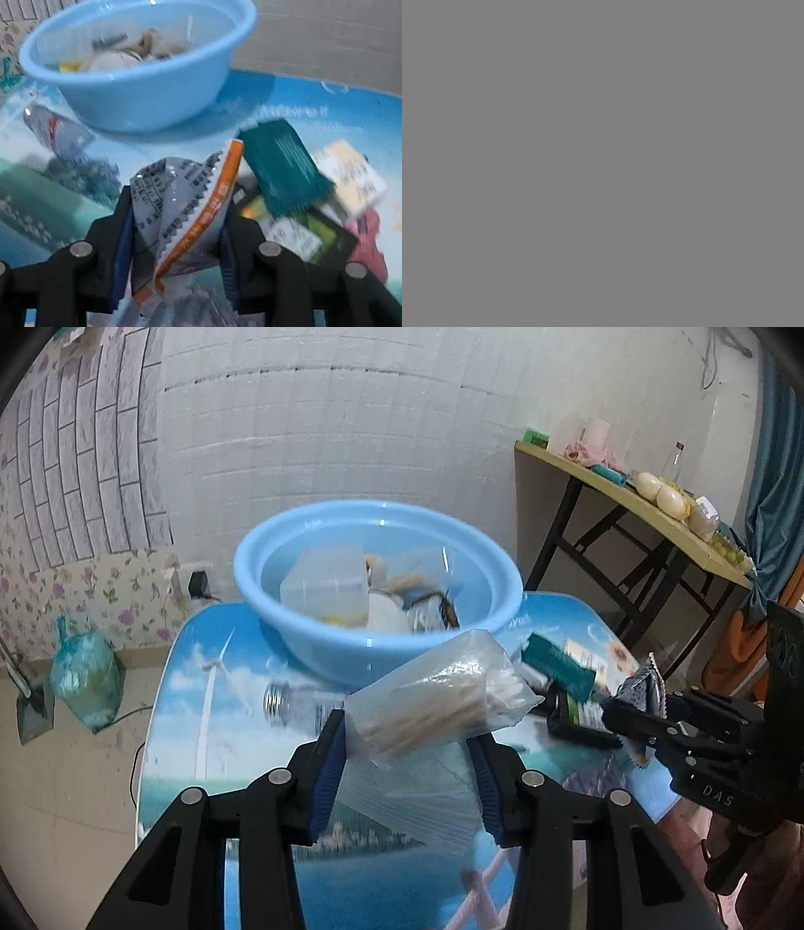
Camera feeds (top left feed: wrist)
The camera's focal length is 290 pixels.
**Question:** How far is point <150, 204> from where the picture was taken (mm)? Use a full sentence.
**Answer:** The camera is separated from point <150, 204> by 104 millimetres.

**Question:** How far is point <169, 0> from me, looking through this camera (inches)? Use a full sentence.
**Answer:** Point <169, 0> sits 13.8 inches from the camera.

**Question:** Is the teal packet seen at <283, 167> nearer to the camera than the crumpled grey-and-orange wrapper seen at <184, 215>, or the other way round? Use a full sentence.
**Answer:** Out of the crumpled grey-and-orange wrapper seen at <184, 215> and the teal packet seen at <283, 167>, closest to the camera is the crumpled grey-and-orange wrapper.

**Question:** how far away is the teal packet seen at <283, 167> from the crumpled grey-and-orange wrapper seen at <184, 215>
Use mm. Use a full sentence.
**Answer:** As the crow flies, the crumpled grey-and-orange wrapper seen at <184, 215> to the teal packet seen at <283, 167> is 126 millimetres.

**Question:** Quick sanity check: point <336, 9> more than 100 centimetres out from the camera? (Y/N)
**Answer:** N

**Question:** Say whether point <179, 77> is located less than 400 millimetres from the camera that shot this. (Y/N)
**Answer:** Y

